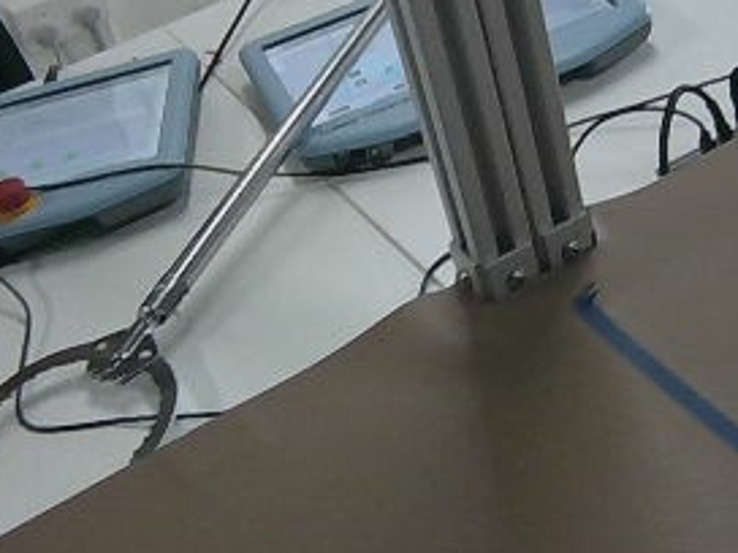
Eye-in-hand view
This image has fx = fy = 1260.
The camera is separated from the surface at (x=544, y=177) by 59 centimeters.
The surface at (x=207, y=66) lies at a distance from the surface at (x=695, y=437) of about 74 centimeters.
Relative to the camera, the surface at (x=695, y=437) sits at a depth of 51 centimeters.
